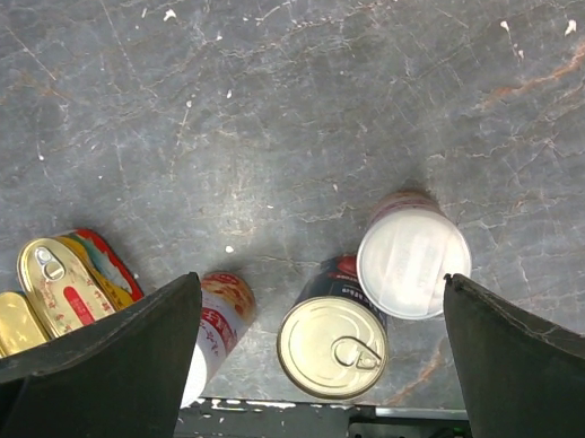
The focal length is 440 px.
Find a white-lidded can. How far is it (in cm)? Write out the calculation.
Pixel: (412, 246)
Edges: (376, 304), (442, 214)
Span in the image = √((442 − 376)² + (304 − 214)²) = 112 px
Real span ≈ 6.5 cm
Distance = focal length × real span ÷ span in the image = 440 × 6.5 ÷ 112 = 25.5 cm
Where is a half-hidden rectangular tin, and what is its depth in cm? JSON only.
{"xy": [8, 322], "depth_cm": 38.9}
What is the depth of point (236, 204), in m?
0.389
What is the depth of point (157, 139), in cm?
38.7
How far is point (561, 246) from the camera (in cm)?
35.9
